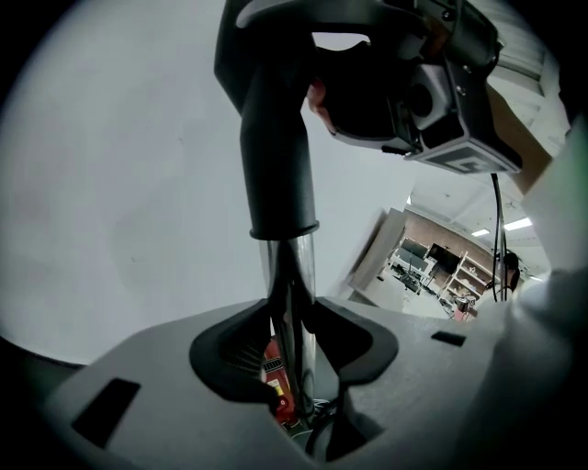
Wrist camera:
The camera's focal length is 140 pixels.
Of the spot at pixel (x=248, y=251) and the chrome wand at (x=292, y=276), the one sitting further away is the spot at pixel (x=248, y=251).
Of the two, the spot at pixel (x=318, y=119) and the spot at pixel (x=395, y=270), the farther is the spot at pixel (x=395, y=270).
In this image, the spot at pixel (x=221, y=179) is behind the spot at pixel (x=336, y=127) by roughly 159 mm.
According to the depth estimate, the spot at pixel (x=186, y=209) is 221 mm from the camera.
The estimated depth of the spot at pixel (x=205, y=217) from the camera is 251 mm.
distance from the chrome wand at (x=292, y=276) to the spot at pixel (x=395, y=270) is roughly 4746 mm
